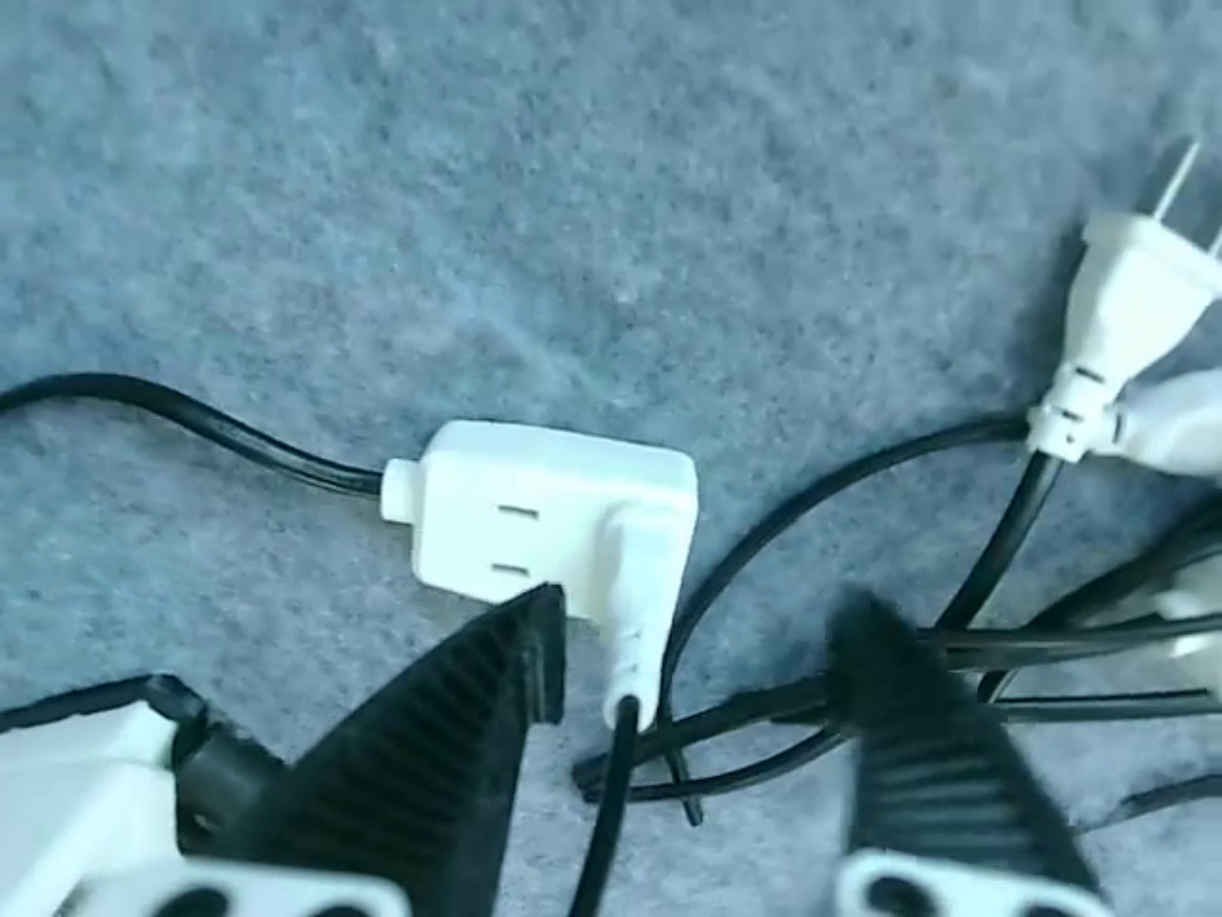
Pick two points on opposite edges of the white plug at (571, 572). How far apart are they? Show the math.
Actual size ≈ 5.3 cm
Endpoints: (413, 539), (677, 595)
Size in pixels = √((677 - 413)² + (595 - 539)²) = 270 px
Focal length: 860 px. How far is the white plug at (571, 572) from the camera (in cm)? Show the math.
Distance from the camera = focal length × actual size / size in pixels = 860 × 5.3 / 270 = 16.9 cm
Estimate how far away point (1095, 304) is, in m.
0.147
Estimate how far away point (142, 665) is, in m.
0.191
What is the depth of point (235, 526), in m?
0.178
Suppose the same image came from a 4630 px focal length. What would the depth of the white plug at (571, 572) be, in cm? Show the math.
Distance from the camera = focal length × actual size / size in pixels = 4630 × 5.3 / 270 = 90.9 cm
